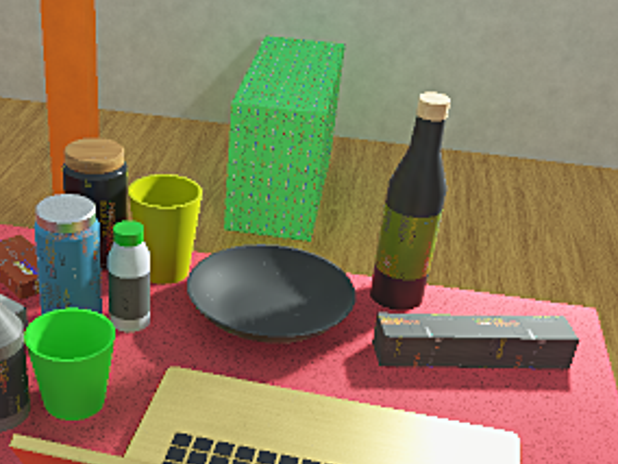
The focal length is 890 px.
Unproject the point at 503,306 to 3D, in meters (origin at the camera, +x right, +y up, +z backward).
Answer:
(0.217, -0.084, -1.029)

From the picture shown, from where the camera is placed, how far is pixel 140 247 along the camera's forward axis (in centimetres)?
87.8

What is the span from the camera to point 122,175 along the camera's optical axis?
967 millimetres

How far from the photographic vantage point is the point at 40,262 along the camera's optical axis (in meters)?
0.849

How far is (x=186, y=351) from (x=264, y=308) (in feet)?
0.376

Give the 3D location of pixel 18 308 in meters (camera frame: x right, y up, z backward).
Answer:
(-0.296, -0.076, -0.883)

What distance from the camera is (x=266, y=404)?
81.5 cm

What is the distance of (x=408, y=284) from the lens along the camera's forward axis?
983mm

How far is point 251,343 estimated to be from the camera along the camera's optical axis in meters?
0.916

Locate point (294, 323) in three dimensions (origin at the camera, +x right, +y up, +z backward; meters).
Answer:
(-0.015, -0.097, -0.949)

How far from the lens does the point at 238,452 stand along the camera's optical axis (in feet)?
2.470

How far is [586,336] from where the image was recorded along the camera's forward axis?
992 mm

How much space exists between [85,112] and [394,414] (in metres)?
1.611

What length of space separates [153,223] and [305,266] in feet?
0.597

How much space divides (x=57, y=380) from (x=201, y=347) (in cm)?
18.6

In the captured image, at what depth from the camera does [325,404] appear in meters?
0.824
